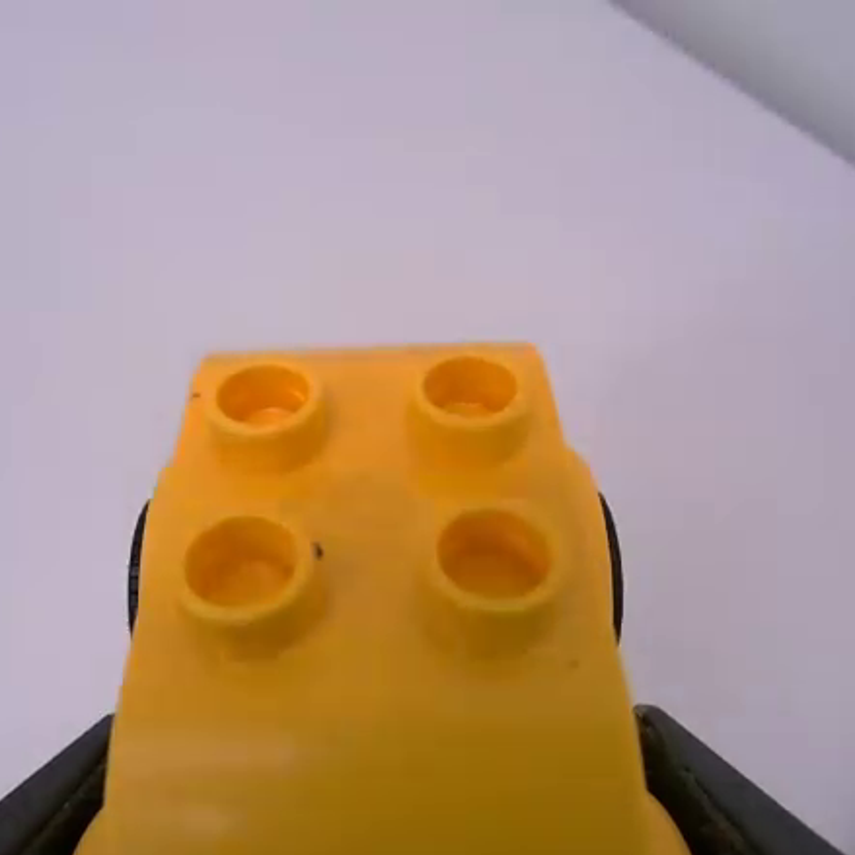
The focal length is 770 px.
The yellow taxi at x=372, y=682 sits 3.6 cm from the gripper's fingertips.
